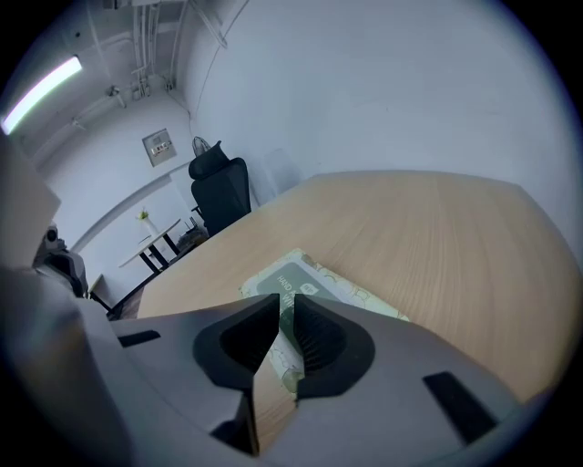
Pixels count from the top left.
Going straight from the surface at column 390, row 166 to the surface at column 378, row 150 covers 8.9cm.
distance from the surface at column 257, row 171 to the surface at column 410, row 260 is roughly 141.4cm
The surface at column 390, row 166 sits 51.2cm from the camera.
